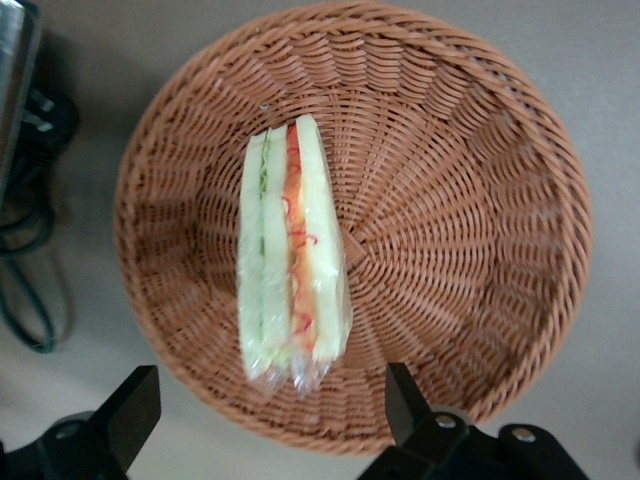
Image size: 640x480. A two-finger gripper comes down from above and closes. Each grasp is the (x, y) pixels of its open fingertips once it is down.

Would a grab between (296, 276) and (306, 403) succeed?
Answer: No

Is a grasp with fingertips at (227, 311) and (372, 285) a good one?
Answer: Yes

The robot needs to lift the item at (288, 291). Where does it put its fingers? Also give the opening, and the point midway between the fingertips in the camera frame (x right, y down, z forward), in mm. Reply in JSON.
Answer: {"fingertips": [[228, 304], [367, 282]], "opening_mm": 77, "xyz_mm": [-14, 26, 204]}

